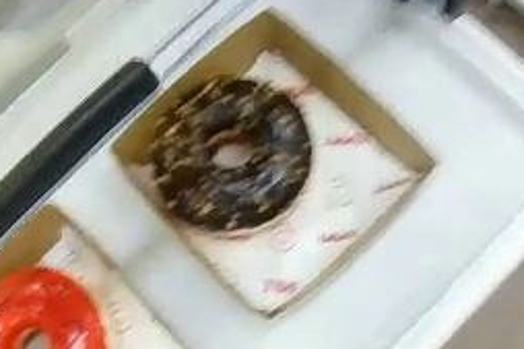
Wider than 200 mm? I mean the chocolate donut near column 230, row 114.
Nope
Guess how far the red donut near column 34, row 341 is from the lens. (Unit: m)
0.403
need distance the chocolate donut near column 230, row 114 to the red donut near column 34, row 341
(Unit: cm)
17.0
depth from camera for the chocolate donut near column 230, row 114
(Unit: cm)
40.9
